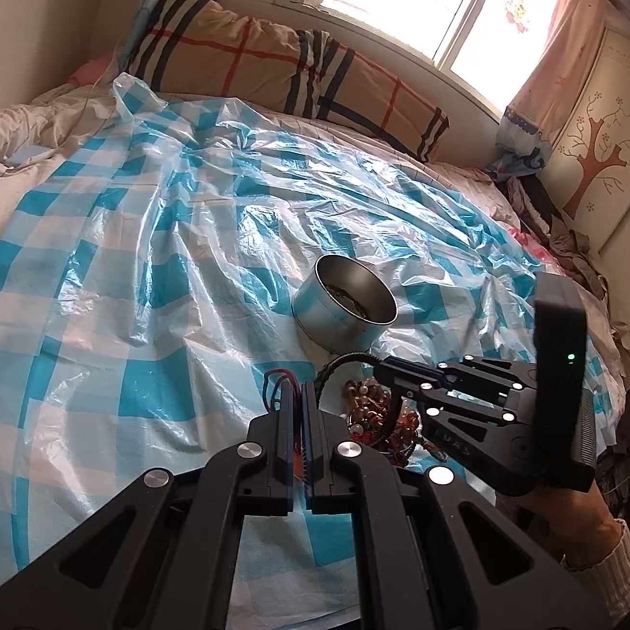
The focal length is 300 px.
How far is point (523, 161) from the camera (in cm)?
103.7
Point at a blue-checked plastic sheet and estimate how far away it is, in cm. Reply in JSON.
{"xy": [109, 342], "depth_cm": 20.8}
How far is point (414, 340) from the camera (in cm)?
34.4
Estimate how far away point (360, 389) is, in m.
0.254
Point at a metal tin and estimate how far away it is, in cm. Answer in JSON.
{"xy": [340, 285], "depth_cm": 34.3}
